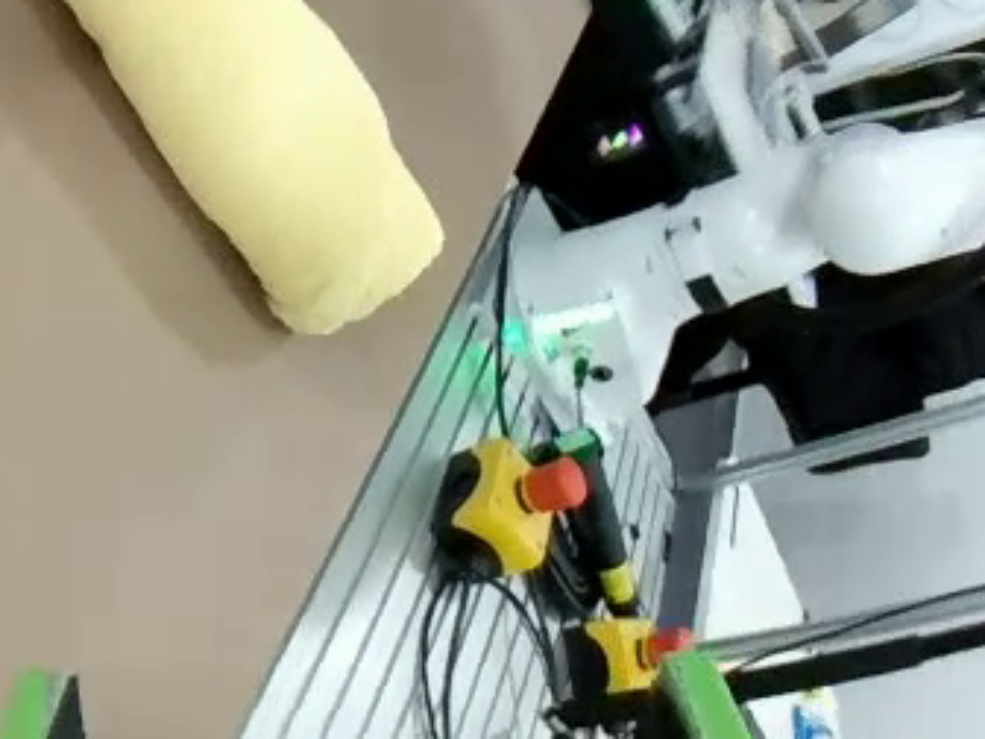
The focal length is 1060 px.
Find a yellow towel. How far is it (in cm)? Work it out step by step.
Pixel: (247, 89)
Edges: (153, 139), (323, 25)
Size in the image = √((323 - 153)² + (139 - 25)²) = 205 px
Actual size ≈ 8.2 cm
Distance = focal length × actual size / size in the image = 1060 × 8.2 / 205 = 42.4 cm
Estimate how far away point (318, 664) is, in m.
0.637
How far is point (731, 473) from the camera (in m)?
1.220
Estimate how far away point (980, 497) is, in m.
2.354
